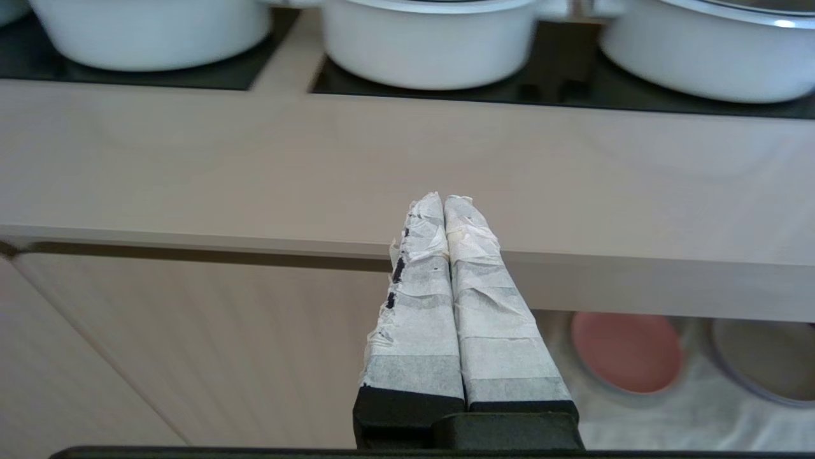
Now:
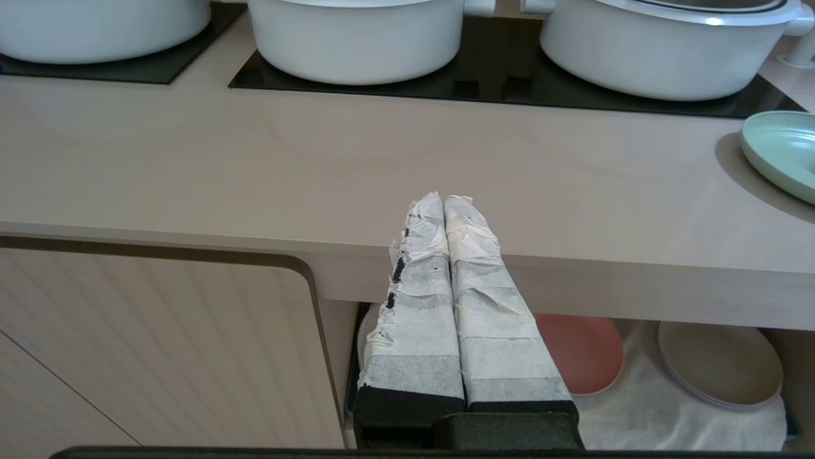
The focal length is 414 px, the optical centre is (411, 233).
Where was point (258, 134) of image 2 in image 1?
[347, 139]
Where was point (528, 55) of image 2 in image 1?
[587, 60]
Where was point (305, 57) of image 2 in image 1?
[381, 62]
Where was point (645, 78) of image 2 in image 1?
[713, 79]
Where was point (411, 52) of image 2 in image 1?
[486, 57]
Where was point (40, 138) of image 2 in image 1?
[135, 146]
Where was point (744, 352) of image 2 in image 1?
[798, 349]
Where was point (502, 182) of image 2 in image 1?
[596, 181]
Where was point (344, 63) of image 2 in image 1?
[421, 68]
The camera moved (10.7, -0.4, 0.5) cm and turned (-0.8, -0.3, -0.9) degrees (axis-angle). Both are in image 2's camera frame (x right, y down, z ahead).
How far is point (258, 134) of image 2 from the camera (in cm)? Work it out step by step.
Same point in image 1: (347, 139)
Lens distortion: small
With the camera's turn undone = (347, 139) rotated by (0.8, 0.3, 0.9) degrees = (351, 132)
Parallax in x = 351 - 258 = 93 px
Pixels from centre = 351 - 411 = -60 px
Depth = (focal length * move right - pixels from centre * move ahead) / parallax = (414 * 10.7 - (-60) * 0.5) / 93 = (4429.8 - (-30)) / 93 = 4459.8 / 93 = 48.0 cm
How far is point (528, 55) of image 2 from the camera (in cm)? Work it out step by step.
Same point in image 1: (587, 60)
Lens distortion: small
With the camera's turn undone = (587, 60) rotated by (0.8, 0.3, 0.9) degrees = (593, 56)
Parallax in x = 593 - 528 = 65 px
Pixels from centre = 593 - 411 = 182 px
Depth = (focal length * move right - pixels from centre * move ahead) / parallax = (414 * 10.7 - 182 * 0.5) / 65 = (4429.8 - 91) / 65 = 4338.8 / 65 = 66.8 cm
